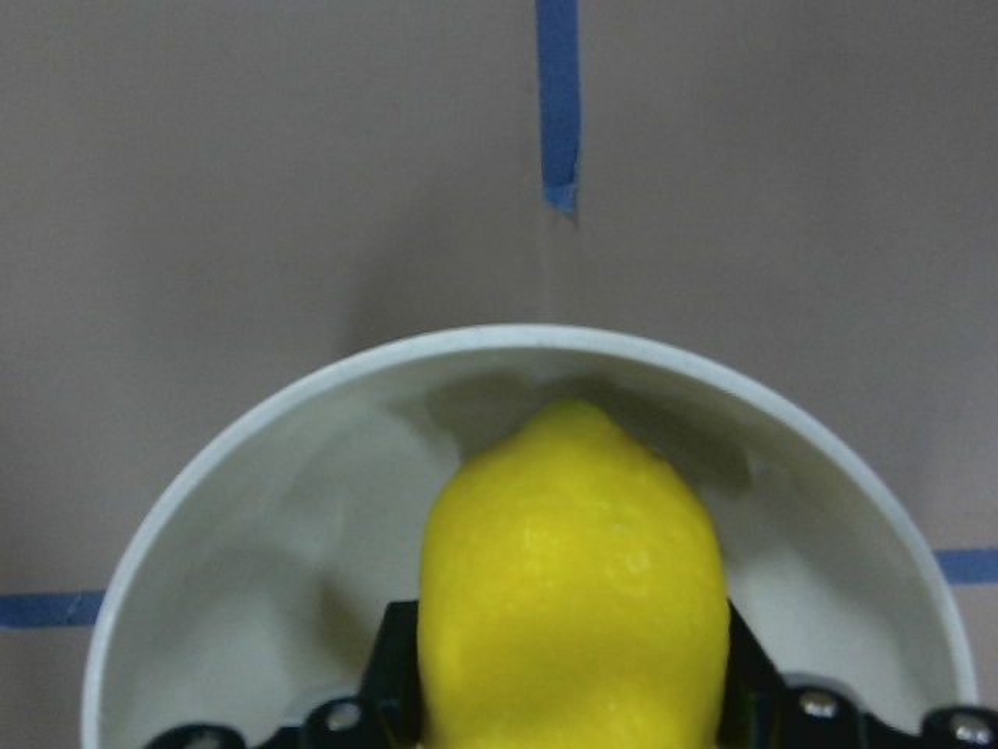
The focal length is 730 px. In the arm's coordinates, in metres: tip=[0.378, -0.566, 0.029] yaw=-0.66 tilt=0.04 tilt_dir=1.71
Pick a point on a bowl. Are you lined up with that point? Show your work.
Bowl: at (236, 467)
Spot straight below the gripper: (555, 635)
Error right in the image ≈ -0.056 m
Error up in the image ≈ 0.045 m
Image right, in the arm's axes = (cos(yaw), sin(yaw)) = (cos(-0.66), sin(-0.66)) = (0.790, -0.613)
Image up, in the arm's axes = (-sin(yaw), cos(yaw)) = (0.613, 0.790)
Move = error right × image right + error up × image up = -0.056 × (0.790, -0.613) + 0.045 × (0.613, 0.790) = (-0.017, 0.070) m
New position = tip + move = (0.378, -0.566) + (-0.017, 0.070) = (0.361, -0.496) m
Distance to move = √((-0.017)² + 0.070²) = 0.072 m
Lined up (within 0.02 m)? 0.072 ≥ 0.02, so no
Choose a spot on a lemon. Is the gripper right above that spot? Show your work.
Lemon: at (569, 576)
Spot straight below the gripper: (555, 635)
Error right in the image ≈ 0.002 m
Error up in the image ≈ 0.024 m
Image right, in the arm's axes = (cos(yaw), sin(yaw)) = (cos(-0.66), sin(-0.66)) = (0.790, -0.613)
Image up, in the arm's axes = (-sin(yaw), cos(yaw)) = (0.613, 0.790)
Move = error right × image right + error up × image up = 0.002 × (0.790, -0.613) + 0.024 × (0.613, 0.790) = (0.016, 0.018) m
New position = tip + move = (0.378, -0.566) + (0.016, 0.018) = (0.394, -0.548) m
Distance to move = √(0.016² + 0.018²) = 0.024 m
Lined up (within 0.02 m)? 0.024 ≥ 0.02, so no
